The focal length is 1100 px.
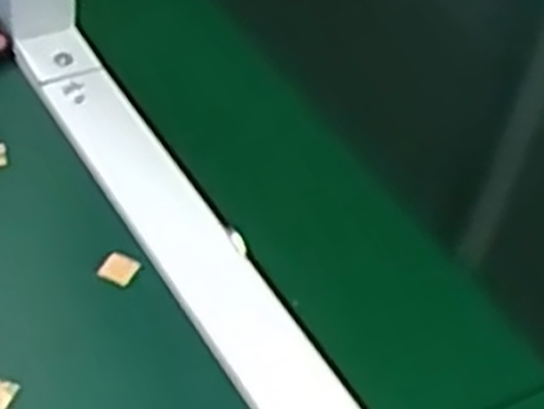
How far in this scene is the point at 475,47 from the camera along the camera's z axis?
0.895 metres

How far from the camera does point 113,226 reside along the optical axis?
1.760 ft

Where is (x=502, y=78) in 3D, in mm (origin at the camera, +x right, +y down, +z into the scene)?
(186, -102, 916)

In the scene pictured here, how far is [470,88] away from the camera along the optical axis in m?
0.918

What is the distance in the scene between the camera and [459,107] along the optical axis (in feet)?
3.043

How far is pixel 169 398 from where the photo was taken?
1.541 feet

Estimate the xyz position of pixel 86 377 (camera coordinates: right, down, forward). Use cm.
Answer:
(-8.1, 7.6, 47.7)

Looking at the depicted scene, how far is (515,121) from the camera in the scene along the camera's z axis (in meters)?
0.932

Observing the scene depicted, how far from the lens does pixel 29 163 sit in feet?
1.862

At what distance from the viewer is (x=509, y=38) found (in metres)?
0.895

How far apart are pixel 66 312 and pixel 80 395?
46mm

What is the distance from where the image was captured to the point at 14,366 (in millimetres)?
476

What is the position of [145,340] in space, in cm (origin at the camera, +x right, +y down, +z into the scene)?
(-5.8, 6.2, 49.6)
